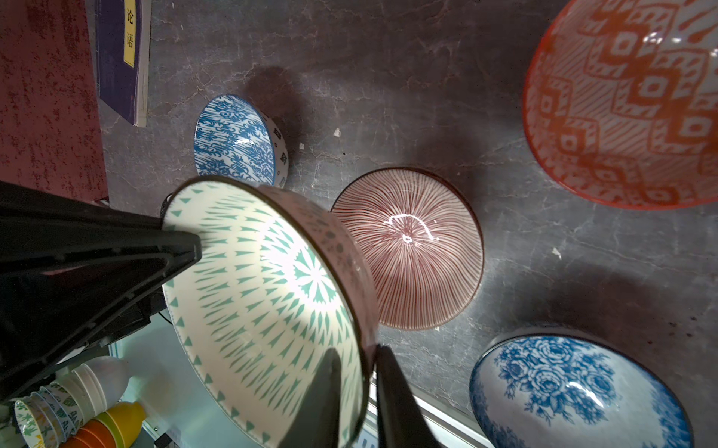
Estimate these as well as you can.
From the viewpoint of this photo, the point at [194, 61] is 13.0 in away.
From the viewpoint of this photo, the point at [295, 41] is 10.3 in away.
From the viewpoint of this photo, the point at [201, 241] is 5.1 in away.
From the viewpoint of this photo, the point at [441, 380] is 10.6 in away.
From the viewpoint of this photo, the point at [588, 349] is 7.6 in away.
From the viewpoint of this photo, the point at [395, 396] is 2.7 in away.
